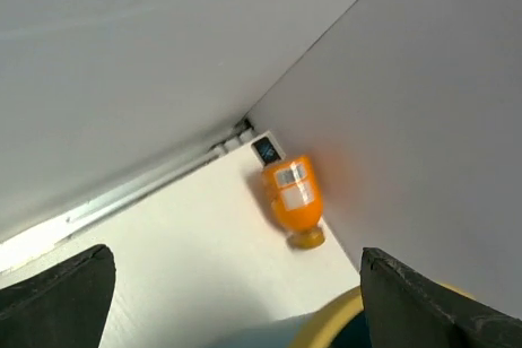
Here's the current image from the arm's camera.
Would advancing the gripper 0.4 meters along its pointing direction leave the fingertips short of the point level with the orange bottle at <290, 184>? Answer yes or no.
No
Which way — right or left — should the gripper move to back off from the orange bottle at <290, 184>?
left
